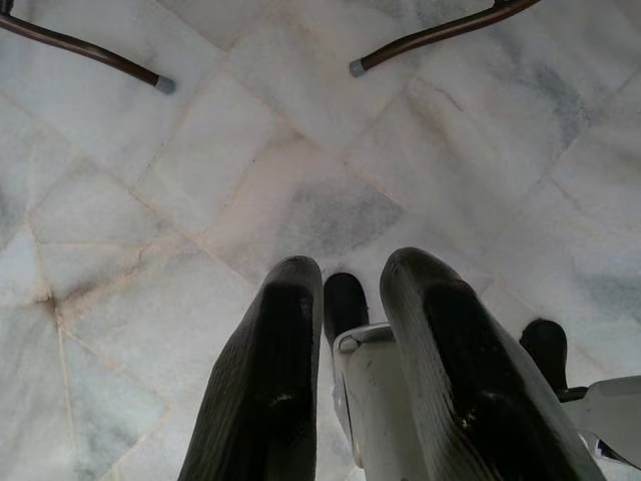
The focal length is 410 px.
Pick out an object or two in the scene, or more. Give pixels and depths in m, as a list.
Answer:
- tiled floor [299,180]: 0.660 m

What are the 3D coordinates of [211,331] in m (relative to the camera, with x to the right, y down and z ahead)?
(-0.176, 0.140, 0.640)

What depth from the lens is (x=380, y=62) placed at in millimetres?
632

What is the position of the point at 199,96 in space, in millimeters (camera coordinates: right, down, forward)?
(-205, -240, 672)

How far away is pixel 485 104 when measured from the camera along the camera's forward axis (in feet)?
2.204

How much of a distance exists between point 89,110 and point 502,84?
68.6 cm

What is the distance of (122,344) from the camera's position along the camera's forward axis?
0.640 meters

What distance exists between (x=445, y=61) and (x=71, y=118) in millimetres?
627

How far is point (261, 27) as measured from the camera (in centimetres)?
68.3

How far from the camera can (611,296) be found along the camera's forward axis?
64.7 cm

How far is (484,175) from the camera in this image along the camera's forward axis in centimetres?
66.2

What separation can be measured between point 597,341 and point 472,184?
0.314 meters

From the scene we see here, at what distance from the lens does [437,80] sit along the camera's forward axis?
675 millimetres

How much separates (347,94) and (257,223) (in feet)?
0.848

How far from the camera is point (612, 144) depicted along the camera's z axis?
0.666 meters
